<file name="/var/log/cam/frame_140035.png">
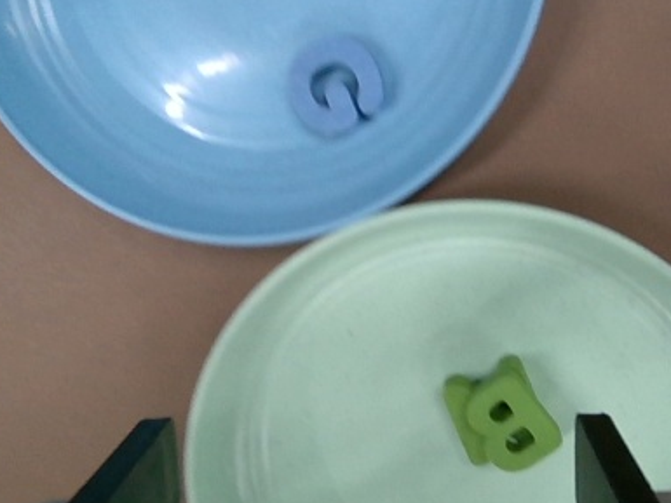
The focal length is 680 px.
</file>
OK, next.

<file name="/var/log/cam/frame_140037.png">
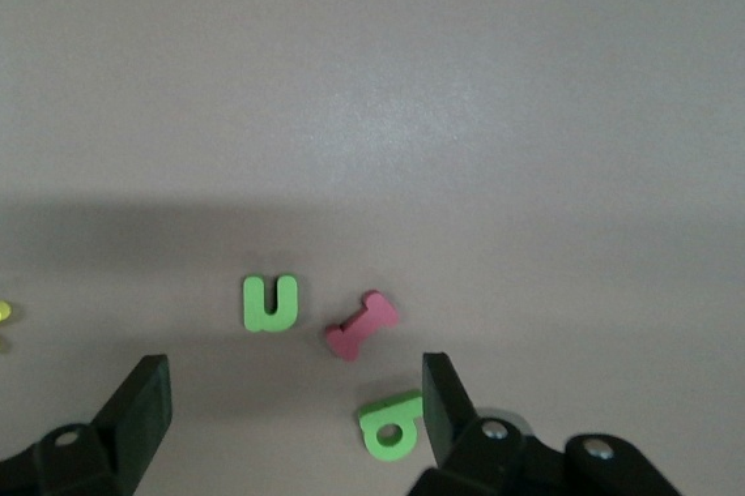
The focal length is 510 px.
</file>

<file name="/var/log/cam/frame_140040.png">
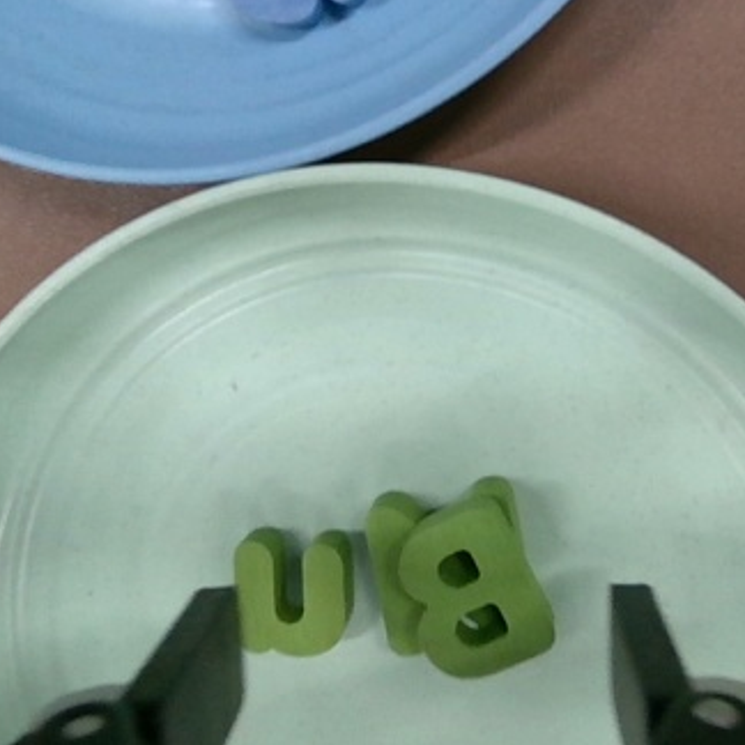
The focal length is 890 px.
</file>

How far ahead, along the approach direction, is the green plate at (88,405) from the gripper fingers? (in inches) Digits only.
0.9
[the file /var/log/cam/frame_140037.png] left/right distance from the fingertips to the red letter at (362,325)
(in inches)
1.0 to the right
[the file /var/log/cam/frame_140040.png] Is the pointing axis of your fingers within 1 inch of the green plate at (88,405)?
no
